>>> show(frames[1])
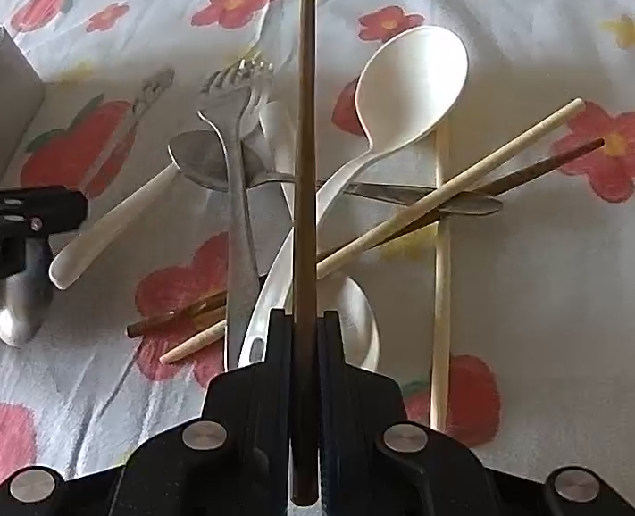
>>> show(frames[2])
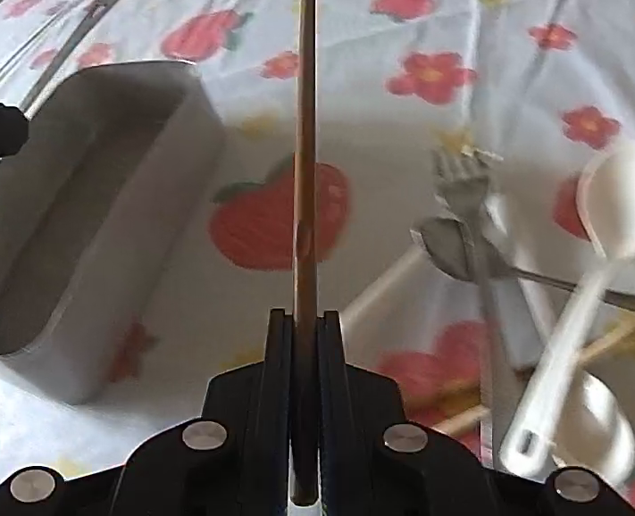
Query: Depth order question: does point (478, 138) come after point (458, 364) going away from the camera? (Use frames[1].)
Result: Yes
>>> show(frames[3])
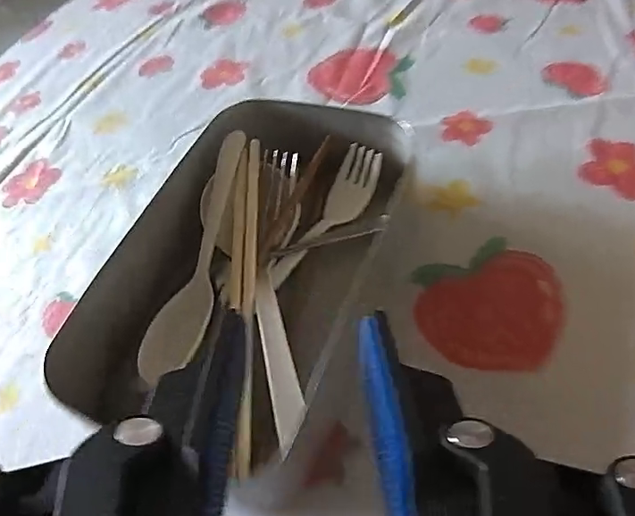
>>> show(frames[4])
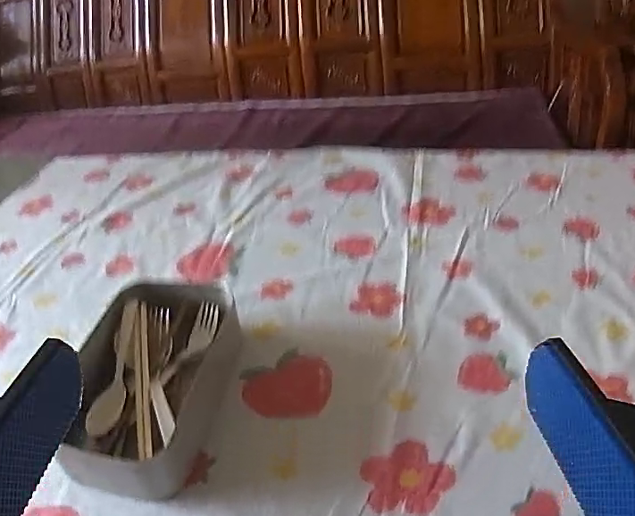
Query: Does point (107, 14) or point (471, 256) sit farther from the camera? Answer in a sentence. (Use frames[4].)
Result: Point (107, 14) is deeper.
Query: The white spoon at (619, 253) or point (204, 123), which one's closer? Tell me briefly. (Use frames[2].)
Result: Going with the white spoon at (619, 253).
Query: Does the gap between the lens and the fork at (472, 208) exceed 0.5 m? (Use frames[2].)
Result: No
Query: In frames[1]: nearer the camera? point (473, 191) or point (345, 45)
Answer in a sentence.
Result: It's point (473, 191).
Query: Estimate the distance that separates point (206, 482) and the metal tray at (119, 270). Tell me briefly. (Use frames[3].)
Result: Around 0.205 m.
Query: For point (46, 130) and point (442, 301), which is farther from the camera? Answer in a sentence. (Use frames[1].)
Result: Point (46, 130) is further away.
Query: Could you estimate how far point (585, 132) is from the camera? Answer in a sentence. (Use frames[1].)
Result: Its depth is about 0.216 m.
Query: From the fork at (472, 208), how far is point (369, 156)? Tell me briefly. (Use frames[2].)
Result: Roughly 0.083 m.
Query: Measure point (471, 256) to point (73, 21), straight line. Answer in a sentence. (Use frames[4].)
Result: I get 1.564 m.
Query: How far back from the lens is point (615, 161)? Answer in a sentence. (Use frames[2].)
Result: That's 0.250 m.
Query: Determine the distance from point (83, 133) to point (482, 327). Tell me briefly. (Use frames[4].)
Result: Best guess: 1.301 m.
